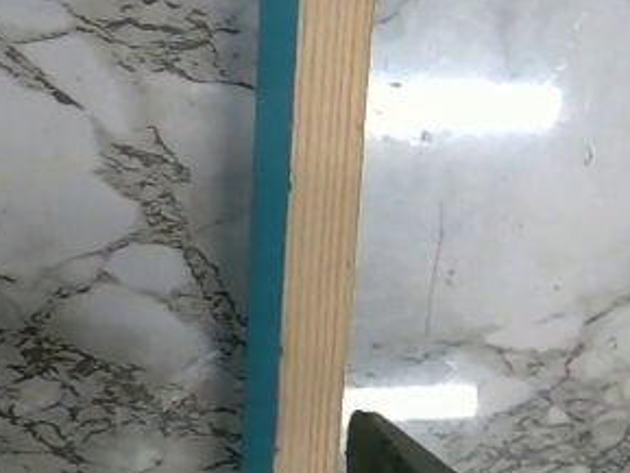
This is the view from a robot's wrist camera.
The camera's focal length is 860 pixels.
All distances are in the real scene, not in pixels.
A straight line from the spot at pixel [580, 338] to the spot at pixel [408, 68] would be 85 mm long.
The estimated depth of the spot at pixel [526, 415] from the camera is 221 mm.
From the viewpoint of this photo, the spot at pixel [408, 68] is 188 mm away.
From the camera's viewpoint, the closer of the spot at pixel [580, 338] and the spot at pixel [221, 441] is the spot at pixel [221, 441].
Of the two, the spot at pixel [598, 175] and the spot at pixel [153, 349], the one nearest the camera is the spot at pixel [153, 349].
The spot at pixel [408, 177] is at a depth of 193 mm.
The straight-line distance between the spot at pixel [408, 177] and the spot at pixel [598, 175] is 51 mm.
